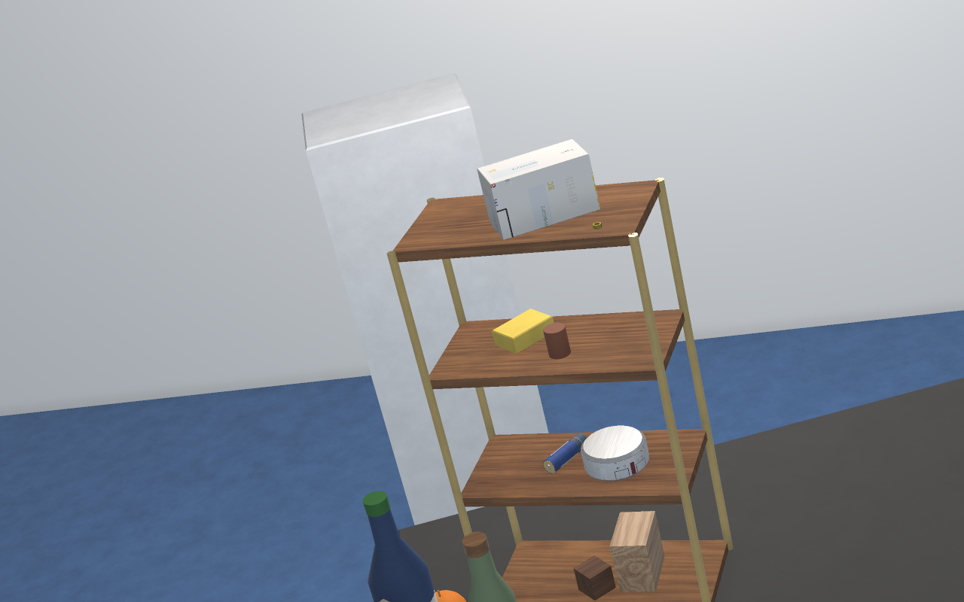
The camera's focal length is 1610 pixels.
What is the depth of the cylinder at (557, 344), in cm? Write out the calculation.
True span ≈ 4.5 cm
Edges: (552, 323), (561, 358)
Span in the image = sqrt((561 - 552)^2 + (358 - 323)^2) = 36 px
Distance from the camera = focal length * true span / span in the image = 1610 * 4.5 / 36 = 201.2 cm
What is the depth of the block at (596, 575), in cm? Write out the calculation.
True span ≈ 5.3 cm
Edges: (578, 587), (611, 567)
Span in the image = sqrt((611 - 578)^2 + (587 - 567)^2) = 39 px
Distance from the camera = focal length * true span / span in the image = 1610 * 5.3 / 39 = 218.8 cm
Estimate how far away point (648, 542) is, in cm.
210.1
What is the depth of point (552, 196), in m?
1.891
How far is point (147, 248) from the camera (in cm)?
461.5
